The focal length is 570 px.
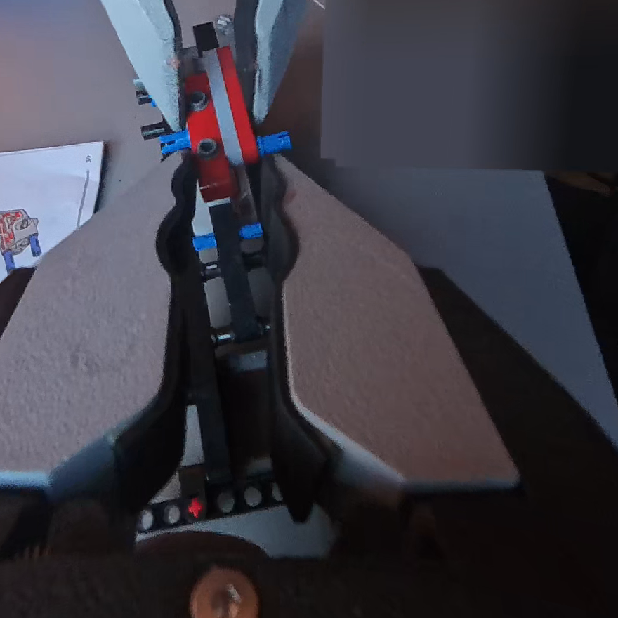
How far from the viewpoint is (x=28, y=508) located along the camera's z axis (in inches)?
2.46

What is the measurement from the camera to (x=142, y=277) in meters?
0.09

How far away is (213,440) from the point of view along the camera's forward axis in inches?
6.98

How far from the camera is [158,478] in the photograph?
7.8 cm

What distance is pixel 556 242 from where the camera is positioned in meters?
0.22

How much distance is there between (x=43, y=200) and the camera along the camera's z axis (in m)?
0.24

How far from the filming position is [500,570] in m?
0.07
